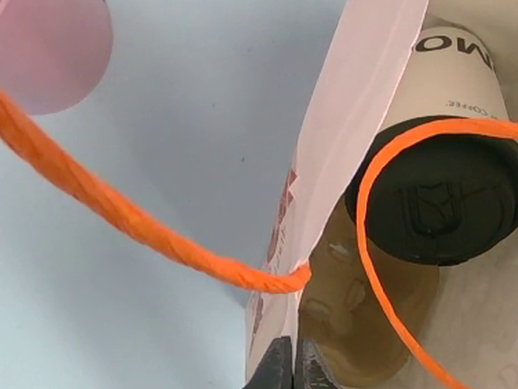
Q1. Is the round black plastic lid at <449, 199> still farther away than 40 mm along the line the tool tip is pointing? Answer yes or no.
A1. Yes.

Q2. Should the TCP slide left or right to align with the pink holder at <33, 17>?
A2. Left.

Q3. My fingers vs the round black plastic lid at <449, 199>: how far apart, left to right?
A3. 67 mm right.

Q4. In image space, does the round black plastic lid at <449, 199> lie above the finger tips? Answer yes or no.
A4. Yes.

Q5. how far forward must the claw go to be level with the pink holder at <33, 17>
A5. 161 mm.

